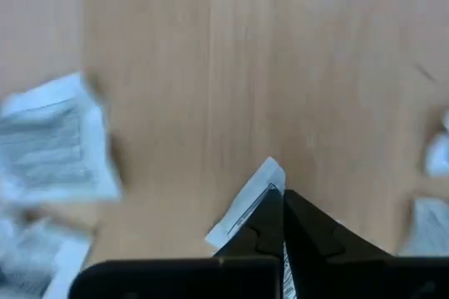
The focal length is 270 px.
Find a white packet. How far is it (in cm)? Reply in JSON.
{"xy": [46, 136], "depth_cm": 10.6}
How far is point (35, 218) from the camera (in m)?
0.118
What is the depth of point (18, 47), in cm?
9.9
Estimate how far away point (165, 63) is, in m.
0.101
